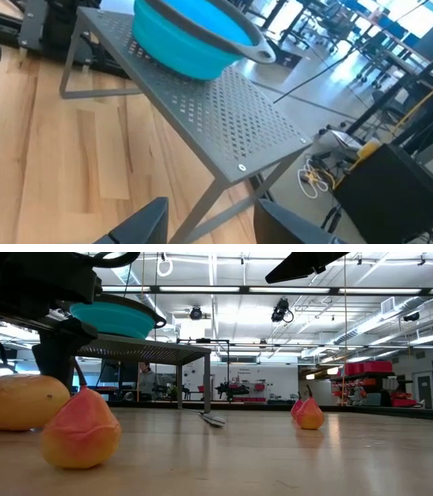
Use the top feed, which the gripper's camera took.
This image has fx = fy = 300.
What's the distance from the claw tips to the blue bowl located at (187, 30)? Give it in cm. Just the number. 26.7
